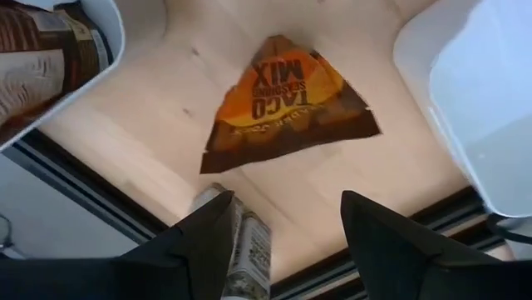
The taco seasoning packet located at [293, 108] — how far ahead of the fingertips along the approach axis in cm? Tell me briefly.
Answer: 3.8 centimetres.
